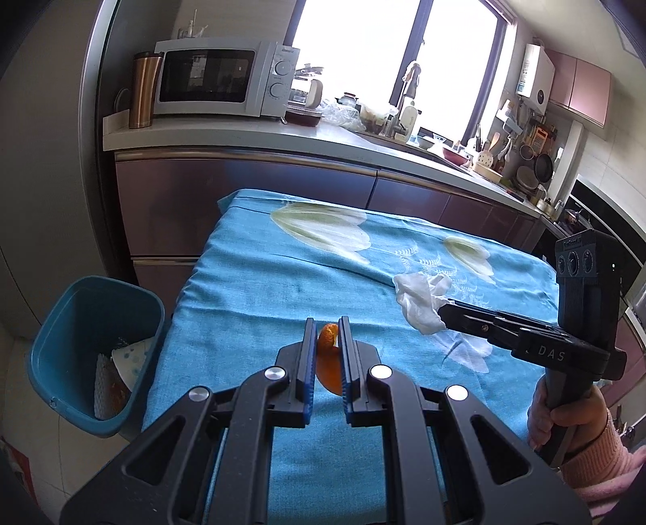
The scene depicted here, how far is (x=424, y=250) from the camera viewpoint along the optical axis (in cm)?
40.7

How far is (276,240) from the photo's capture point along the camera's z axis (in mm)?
319

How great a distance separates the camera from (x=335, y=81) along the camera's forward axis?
101.0 centimetres

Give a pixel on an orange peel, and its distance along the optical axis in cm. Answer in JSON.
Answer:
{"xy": [328, 359], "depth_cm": 11.5}

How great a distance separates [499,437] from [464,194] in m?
0.983

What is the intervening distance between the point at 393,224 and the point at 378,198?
1.065 ft

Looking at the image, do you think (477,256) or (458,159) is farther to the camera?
(458,159)

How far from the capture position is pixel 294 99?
85.4 cm

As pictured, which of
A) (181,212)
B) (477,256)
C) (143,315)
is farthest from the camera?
(181,212)

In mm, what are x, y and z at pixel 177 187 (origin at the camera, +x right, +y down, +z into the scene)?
(-363, -182, 513)

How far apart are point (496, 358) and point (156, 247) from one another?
2.619 ft

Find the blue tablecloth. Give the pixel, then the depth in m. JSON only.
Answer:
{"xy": [258, 282], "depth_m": 0.255}

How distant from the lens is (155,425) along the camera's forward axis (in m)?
0.048

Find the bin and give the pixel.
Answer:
(60, 323)

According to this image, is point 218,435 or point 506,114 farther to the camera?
point 506,114

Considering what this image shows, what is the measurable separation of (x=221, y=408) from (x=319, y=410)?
0.401ft

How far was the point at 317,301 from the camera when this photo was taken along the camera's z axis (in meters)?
0.256

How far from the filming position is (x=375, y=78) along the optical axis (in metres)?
1.048

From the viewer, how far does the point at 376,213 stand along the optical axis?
0.447m

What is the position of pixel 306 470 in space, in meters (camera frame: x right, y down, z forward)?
(-0.013, 0.143, 0.125)
